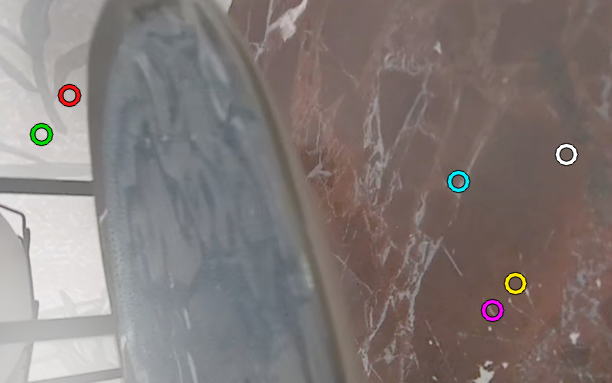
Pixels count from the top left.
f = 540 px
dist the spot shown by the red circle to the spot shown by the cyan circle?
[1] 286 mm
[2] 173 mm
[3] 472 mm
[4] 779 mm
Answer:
3
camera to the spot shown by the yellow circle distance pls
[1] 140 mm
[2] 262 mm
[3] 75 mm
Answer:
2
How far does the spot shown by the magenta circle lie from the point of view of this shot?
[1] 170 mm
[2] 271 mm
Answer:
2
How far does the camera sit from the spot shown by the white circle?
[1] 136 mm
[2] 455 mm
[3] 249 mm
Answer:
3
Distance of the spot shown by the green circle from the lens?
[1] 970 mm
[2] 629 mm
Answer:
2
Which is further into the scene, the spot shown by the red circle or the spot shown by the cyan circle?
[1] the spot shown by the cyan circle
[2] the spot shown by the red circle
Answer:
2
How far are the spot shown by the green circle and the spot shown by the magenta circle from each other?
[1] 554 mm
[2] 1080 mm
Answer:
1
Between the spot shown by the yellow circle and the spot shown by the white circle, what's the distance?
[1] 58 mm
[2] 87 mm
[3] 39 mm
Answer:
1
